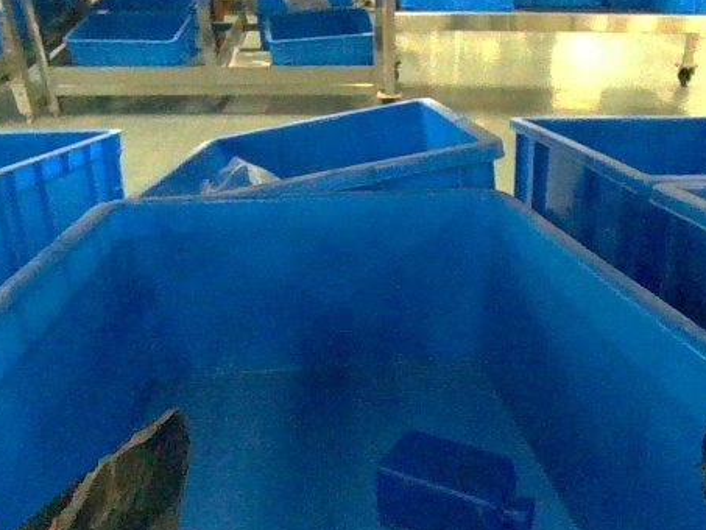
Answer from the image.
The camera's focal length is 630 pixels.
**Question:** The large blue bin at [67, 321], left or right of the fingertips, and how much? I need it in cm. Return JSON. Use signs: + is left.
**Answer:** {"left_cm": 19.8}

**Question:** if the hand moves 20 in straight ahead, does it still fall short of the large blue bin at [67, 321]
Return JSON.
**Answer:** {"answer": false}

